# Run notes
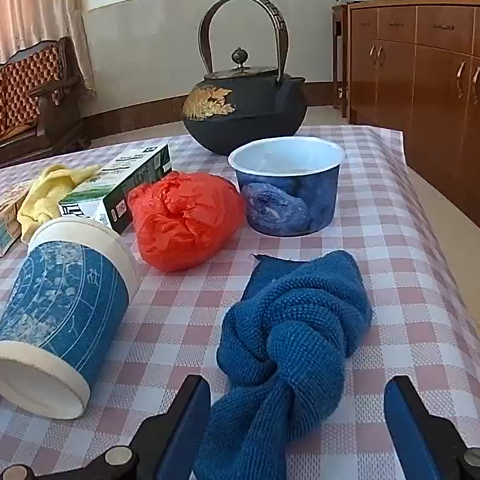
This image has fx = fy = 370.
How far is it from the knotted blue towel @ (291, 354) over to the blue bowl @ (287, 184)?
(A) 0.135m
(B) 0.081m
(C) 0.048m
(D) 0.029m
A
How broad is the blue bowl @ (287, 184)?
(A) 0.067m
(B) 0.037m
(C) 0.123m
A
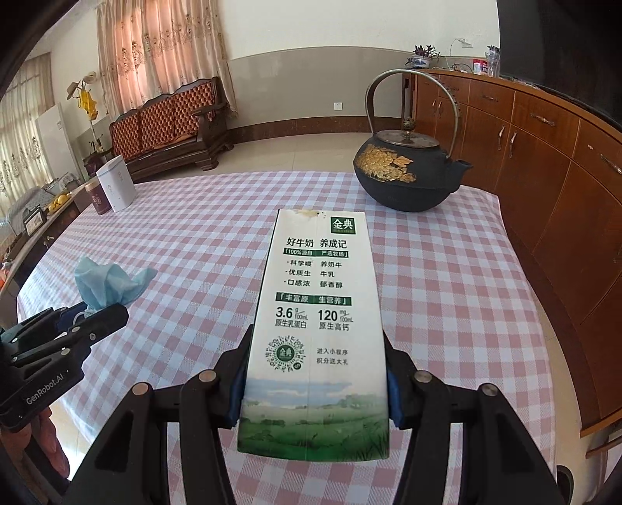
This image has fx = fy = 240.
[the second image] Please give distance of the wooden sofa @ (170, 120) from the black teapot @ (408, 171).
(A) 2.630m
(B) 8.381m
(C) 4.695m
A
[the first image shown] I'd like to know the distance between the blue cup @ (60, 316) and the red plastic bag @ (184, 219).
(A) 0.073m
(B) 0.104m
B
